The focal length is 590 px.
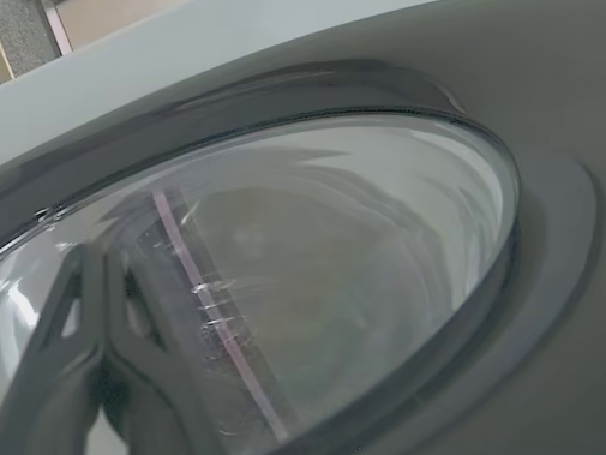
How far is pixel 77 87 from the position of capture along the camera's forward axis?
44.9 centimetres

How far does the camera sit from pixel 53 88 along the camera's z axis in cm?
44.9

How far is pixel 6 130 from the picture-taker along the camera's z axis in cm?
45.7

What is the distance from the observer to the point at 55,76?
1.468 feet

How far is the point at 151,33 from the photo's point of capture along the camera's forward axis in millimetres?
447
